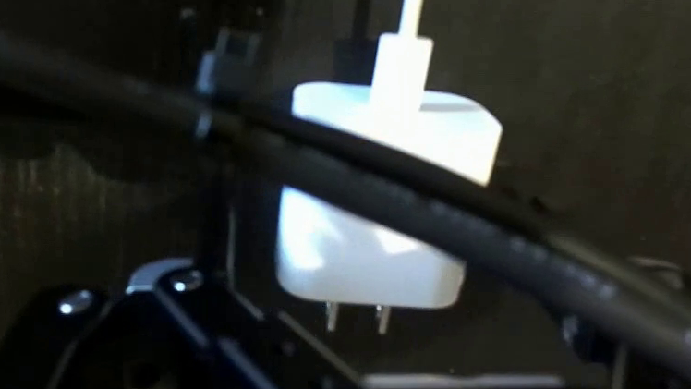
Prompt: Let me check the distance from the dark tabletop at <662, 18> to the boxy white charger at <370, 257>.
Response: 0.089m

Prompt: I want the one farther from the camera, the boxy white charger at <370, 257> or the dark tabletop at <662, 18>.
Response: the dark tabletop

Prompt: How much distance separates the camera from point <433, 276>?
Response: 0.141m

